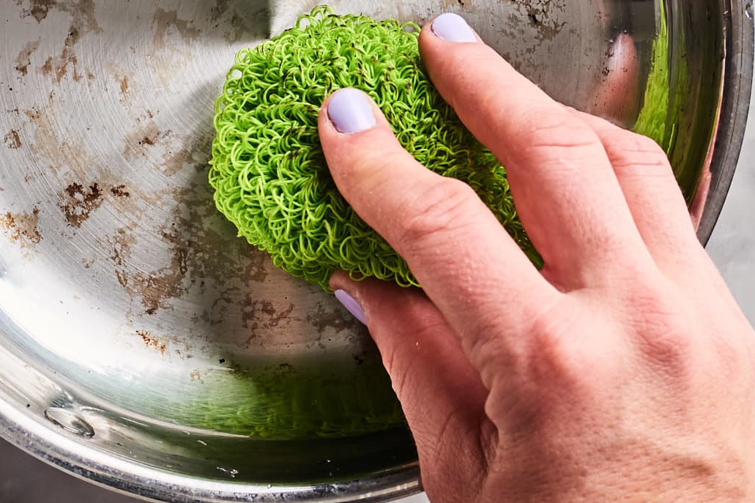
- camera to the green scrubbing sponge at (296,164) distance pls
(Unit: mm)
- 400 millimeters
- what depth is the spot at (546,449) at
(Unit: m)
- 0.358 meters
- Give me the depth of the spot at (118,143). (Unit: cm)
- 46.2 centimeters
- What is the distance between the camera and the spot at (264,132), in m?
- 0.404 meters
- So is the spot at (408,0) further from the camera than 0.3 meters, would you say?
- yes
